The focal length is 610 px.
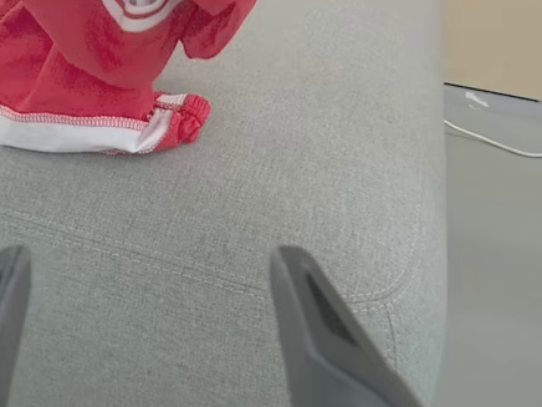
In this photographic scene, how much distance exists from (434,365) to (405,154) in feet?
0.55

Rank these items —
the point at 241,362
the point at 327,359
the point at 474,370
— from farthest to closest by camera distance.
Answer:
the point at 474,370 > the point at 241,362 > the point at 327,359

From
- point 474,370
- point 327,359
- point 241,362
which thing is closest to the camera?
point 327,359

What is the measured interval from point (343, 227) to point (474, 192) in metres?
0.82

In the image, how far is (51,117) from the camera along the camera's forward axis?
1.214 ft

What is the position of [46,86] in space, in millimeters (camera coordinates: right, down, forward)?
(-141, -76, 369)

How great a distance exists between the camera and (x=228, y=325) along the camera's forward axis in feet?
1.18

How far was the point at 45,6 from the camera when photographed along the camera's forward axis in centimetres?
34.5

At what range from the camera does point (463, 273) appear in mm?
946

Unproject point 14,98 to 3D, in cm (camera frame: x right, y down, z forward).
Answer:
(-16.6, -7.0, 37.5)

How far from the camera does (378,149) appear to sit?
48.1 cm

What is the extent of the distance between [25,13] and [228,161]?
16.3 cm

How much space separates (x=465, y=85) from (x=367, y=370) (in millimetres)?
1544

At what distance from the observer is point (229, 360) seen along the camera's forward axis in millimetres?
362

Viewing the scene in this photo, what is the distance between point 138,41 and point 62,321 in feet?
0.60

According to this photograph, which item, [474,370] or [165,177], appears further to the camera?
[474,370]

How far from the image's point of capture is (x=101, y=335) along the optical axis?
0.36 metres

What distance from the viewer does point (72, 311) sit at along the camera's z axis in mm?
363

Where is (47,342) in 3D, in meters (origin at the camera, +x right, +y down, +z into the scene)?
(-0.144, 0.091, 0.370)

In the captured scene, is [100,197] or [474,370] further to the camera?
[474,370]

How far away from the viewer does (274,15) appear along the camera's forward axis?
25.63 inches

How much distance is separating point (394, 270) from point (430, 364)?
2.78 inches

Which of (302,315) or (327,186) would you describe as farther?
(327,186)
